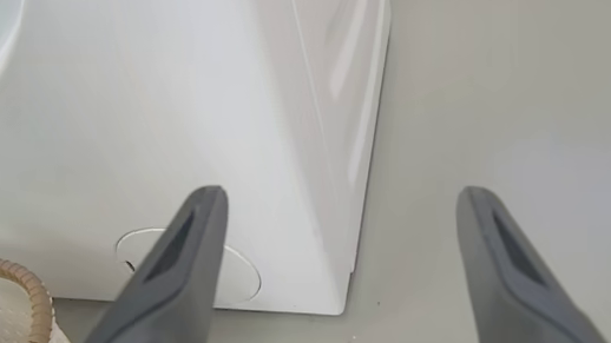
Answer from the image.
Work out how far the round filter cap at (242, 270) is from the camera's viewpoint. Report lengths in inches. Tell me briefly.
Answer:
The range from the camera to the round filter cap at (242, 270) is 15.4 inches.
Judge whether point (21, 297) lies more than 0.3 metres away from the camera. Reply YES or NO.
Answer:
YES
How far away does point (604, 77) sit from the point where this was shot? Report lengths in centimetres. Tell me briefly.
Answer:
The camera sees point (604, 77) at a depth of 54.2 centimetres.
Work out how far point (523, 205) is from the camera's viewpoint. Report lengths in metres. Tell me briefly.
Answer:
Along the camera's viewing axis, point (523, 205) is 0.470 metres out.
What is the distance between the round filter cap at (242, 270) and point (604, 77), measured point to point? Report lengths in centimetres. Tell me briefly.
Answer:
Taking depth into account, the round filter cap at (242, 270) and point (604, 77) are 39.3 centimetres apart.
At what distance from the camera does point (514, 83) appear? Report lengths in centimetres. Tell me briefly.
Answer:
Looking through the camera, point (514, 83) is about 56.1 centimetres away.
